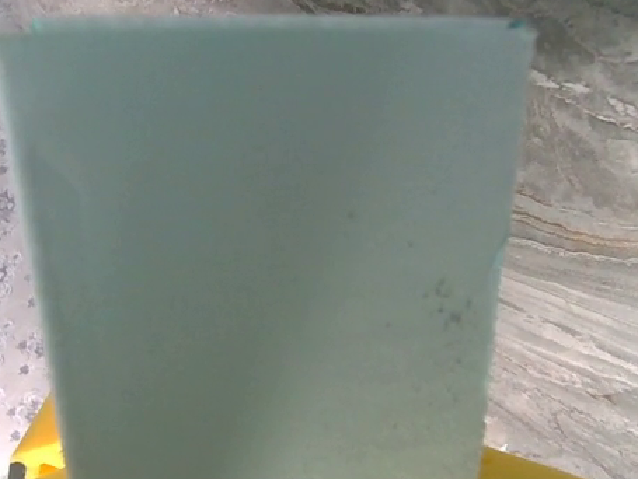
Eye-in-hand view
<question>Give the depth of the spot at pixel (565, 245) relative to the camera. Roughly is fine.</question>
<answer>The depth is 15 centimeters.</answer>
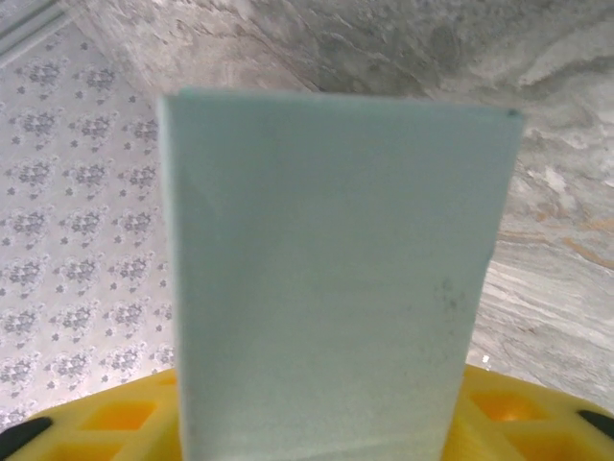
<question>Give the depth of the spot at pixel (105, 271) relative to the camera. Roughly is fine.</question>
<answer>The depth is 68 centimeters.</answer>
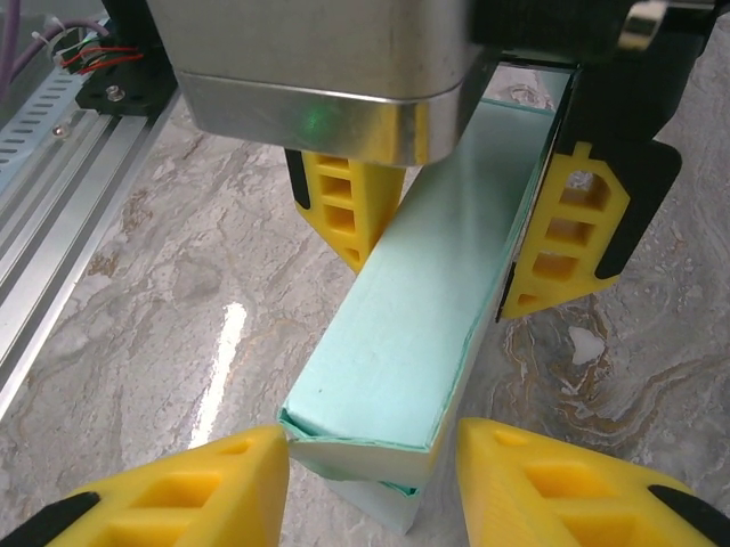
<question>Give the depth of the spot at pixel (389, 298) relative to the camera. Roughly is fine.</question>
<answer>The depth is 13 centimeters.</answer>
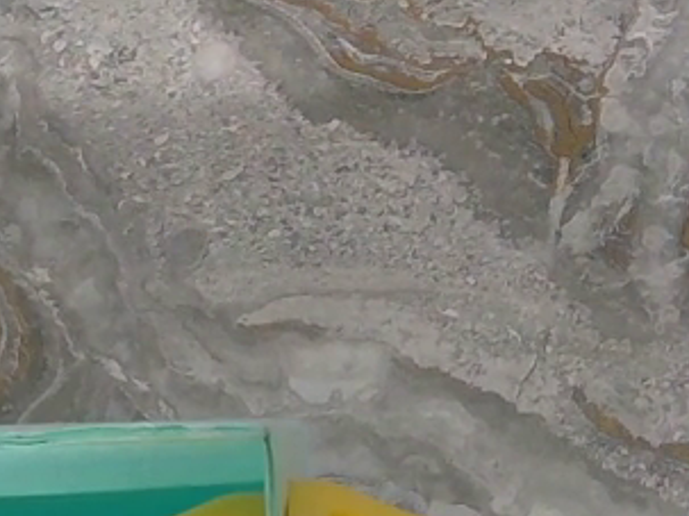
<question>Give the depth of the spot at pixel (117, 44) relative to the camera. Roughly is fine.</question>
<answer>The depth is 25 centimeters.</answer>
